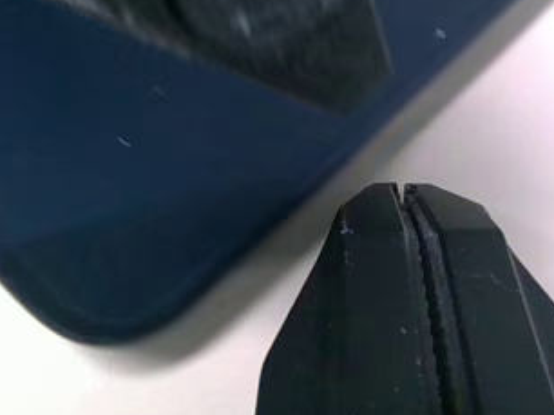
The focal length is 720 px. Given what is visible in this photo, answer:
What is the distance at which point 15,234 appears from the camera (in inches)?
3.14

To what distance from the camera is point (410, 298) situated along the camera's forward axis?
68 millimetres

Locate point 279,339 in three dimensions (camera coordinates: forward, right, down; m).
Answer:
(0.069, 0.000, 0.012)

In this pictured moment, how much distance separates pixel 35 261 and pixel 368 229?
37 millimetres

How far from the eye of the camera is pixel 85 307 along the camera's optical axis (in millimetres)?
84

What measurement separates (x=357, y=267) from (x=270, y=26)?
0.081 feet

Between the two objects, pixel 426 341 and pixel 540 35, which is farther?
pixel 540 35

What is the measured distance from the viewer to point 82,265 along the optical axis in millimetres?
83

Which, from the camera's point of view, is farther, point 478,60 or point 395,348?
point 478,60

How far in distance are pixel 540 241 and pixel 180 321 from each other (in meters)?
0.058

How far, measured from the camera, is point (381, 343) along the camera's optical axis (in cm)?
6.3

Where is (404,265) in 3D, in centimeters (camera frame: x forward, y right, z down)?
(7.2, 1.3, 0.6)

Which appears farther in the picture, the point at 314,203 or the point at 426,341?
the point at 314,203

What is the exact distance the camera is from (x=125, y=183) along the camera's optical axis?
3.25 inches

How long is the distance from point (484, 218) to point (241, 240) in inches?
1.15

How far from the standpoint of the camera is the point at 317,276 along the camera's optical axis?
0.075 m

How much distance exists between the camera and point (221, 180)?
0.085 metres

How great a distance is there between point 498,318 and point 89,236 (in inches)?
1.78

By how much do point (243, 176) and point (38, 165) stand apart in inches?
0.90

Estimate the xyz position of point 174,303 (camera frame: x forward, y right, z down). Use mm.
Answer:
(87, -12, 11)

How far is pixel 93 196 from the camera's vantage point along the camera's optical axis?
0.082 meters
